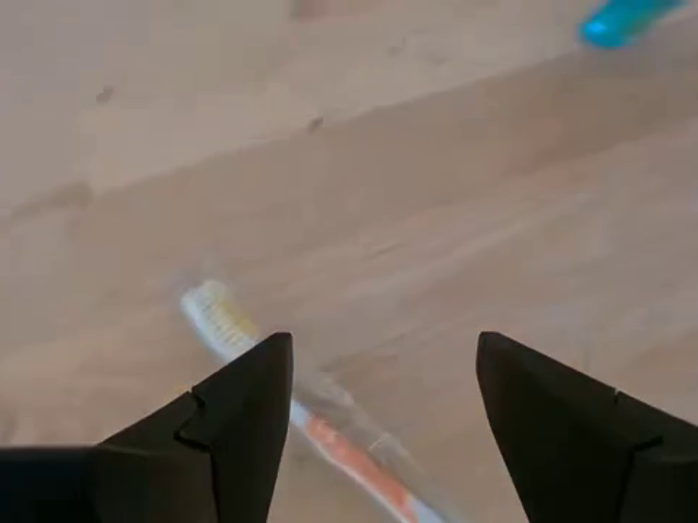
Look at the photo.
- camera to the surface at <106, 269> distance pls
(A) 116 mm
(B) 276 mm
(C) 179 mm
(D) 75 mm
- C
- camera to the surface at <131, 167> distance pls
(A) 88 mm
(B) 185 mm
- B
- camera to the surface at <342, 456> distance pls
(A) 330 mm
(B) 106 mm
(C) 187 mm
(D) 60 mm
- C
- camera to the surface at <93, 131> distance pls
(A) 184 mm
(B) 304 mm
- A
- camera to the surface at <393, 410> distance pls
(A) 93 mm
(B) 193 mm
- B
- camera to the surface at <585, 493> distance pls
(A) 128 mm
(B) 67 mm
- B
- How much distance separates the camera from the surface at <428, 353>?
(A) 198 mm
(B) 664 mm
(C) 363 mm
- A
